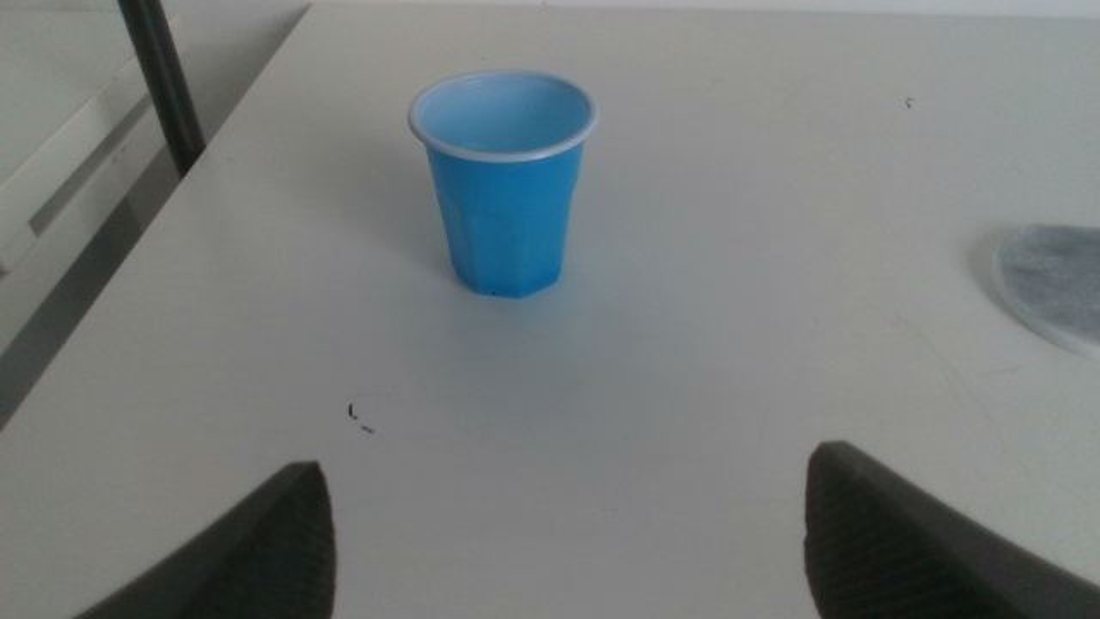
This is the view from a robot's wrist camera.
Between the dark post located at (164, 78) and the cup located at (501, 181), the one more in the foreground is the cup.
The overall length of the cup located at (501, 181) works out to 0.095 metres.
The estimated distance from the dark post located at (164, 78) to the mat located at (1051, 282) is 0.439 metres.
The mat located at (1051, 282) has a depth from the camera of 0.344 metres.
Measured across, the cup located at (501, 181) comes to 0.060 metres.
